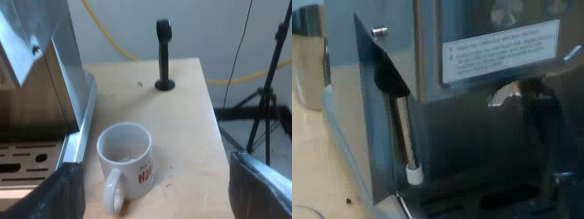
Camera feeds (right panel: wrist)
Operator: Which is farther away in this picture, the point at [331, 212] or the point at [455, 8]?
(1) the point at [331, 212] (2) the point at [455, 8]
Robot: (1) the point at [331, 212]
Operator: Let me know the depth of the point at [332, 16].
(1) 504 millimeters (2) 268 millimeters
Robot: (1) 504 millimeters
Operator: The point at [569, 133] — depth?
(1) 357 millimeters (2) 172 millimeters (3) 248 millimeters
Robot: (1) 357 millimeters
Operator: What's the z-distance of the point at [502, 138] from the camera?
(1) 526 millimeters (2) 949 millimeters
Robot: (1) 526 millimeters
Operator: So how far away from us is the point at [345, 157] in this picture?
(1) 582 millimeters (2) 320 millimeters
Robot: (1) 582 millimeters
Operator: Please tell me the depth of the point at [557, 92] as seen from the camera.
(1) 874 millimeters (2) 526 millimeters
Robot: (2) 526 millimeters
